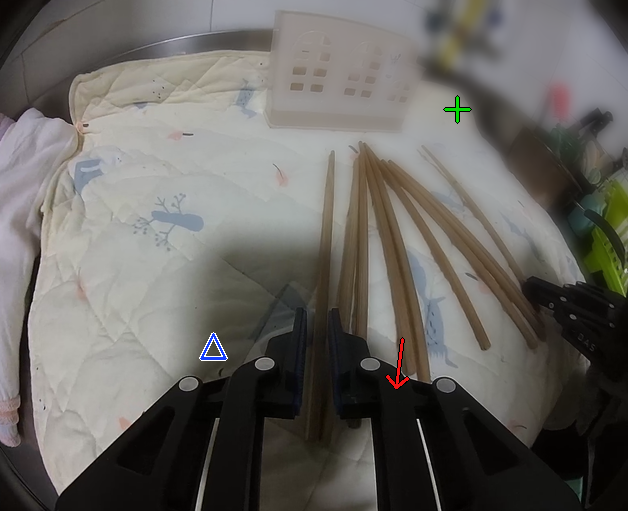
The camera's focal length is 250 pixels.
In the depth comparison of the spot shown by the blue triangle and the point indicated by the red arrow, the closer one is the point indicated by the red arrow.
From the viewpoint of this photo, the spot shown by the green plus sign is 42 centimeters away.
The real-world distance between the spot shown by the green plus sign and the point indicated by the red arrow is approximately 59 centimeters.
